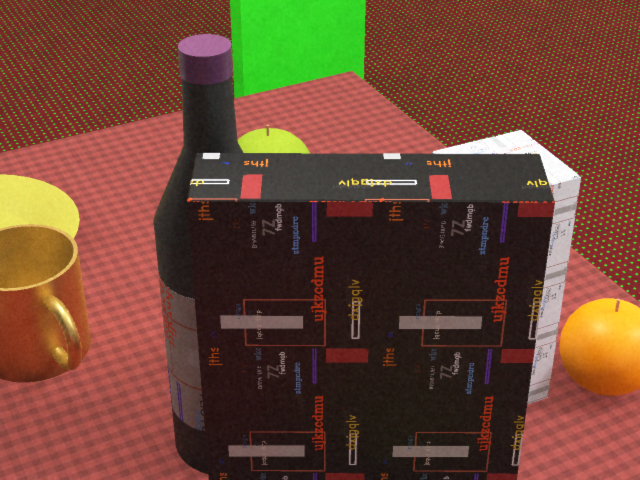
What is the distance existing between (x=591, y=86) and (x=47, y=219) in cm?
218.3

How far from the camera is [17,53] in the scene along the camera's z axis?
10.216 feet

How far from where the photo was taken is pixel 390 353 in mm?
633

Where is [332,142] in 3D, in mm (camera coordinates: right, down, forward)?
(13, -99, 1155)

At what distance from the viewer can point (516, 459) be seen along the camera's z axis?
2.226ft

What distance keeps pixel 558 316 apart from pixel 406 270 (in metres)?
0.232

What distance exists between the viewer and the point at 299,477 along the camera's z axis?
0.688 meters

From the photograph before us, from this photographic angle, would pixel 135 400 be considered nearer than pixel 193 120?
No

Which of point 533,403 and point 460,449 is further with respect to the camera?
point 533,403

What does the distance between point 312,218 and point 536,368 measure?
0.983 ft

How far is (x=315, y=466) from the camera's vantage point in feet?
2.239

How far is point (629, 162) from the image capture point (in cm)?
262.7

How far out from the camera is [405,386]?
64.6 centimetres

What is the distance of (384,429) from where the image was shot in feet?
2.183

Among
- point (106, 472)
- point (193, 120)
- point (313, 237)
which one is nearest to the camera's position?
point (313, 237)

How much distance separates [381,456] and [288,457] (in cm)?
5.6

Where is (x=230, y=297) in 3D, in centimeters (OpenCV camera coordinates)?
(-4.8, 3.1, 61.1)
